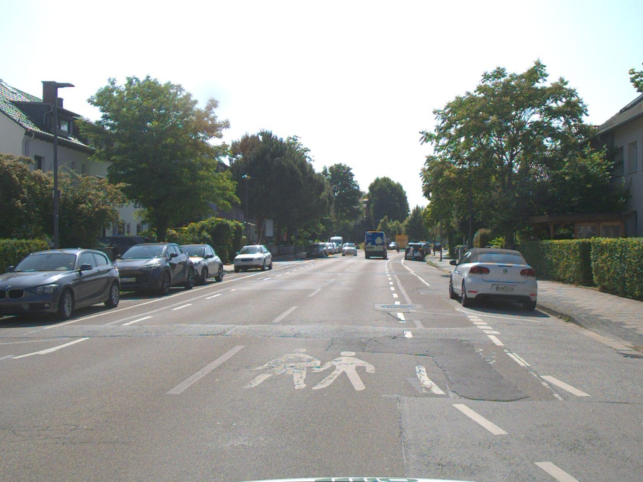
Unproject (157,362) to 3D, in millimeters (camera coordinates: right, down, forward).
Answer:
(-2052, 1442, 8149)

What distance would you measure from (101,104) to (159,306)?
23.0 m

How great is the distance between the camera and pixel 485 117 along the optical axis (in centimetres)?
3279

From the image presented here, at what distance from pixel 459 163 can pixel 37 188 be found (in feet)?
70.3

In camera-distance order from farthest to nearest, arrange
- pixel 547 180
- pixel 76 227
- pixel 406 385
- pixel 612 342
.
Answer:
pixel 547 180, pixel 76 227, pixel 612 342, pixel 406 385

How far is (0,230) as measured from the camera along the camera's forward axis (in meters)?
24.4

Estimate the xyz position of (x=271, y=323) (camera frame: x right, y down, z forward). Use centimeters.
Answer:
(-91, 144, 1181)

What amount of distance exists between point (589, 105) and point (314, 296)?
24.4 m

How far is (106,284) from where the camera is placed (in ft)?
51.9

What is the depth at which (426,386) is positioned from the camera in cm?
664

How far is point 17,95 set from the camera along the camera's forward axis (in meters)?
37.5

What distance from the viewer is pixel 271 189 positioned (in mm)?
72497

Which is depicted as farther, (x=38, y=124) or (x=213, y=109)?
(x=213, y=109)

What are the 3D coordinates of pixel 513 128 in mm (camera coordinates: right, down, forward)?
(9944, -5555, 33404)

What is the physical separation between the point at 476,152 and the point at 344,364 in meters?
31.5

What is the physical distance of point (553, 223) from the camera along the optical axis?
27.3 meters

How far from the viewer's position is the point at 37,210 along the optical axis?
24.8 m

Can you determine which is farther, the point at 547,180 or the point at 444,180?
the point at 444,180

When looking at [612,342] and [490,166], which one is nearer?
[612,342]

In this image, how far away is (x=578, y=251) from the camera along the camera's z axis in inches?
852

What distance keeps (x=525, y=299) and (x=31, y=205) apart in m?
18.3

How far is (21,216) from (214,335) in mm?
16218

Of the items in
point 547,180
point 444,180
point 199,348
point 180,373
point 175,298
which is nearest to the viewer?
point 180,373
